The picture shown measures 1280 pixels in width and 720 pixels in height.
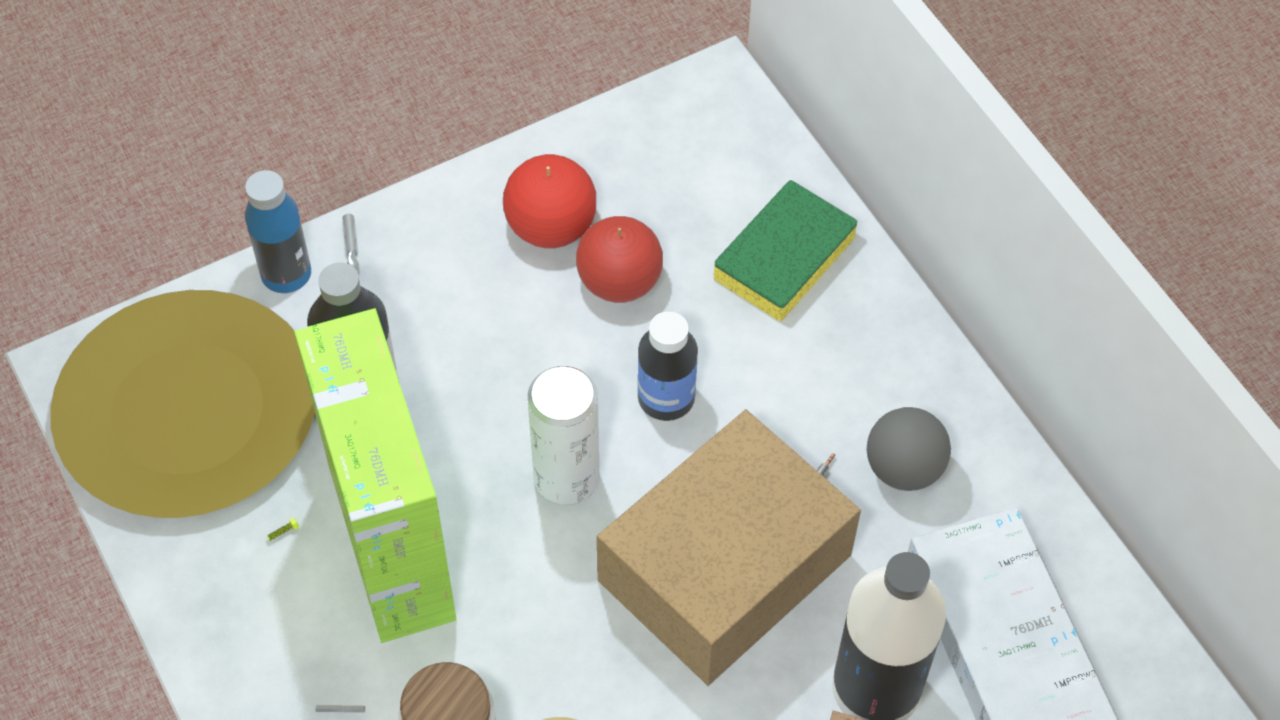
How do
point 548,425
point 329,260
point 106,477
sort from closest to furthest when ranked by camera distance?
point 548,425, point 106,477, point 329,260

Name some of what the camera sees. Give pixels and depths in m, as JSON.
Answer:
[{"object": "bottle", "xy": [889, 640], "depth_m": 1.415}, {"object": "ball", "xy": [908, 449], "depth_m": 1.593}]

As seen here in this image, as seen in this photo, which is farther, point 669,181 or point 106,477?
point 669,181

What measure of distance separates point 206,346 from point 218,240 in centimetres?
120.8

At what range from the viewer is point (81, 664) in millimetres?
2544

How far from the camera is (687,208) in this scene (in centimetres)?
178.8

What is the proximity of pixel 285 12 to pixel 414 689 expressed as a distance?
1885mm

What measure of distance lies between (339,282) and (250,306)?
212mm

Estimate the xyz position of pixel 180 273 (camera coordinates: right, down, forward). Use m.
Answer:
(-0.639, -0.120, 2.851)

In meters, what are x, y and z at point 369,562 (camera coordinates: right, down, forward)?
(-0.192, 0.144, 1.454)

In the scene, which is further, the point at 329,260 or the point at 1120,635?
the point at 329,260

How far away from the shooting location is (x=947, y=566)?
156.8 cm

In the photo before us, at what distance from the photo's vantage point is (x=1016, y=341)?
1.689 m

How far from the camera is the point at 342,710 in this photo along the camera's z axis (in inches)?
60.57

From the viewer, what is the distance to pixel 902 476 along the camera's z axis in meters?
1.601

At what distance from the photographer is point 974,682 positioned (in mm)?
1519

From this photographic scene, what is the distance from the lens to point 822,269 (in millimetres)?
1740

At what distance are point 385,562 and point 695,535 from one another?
0.769ft
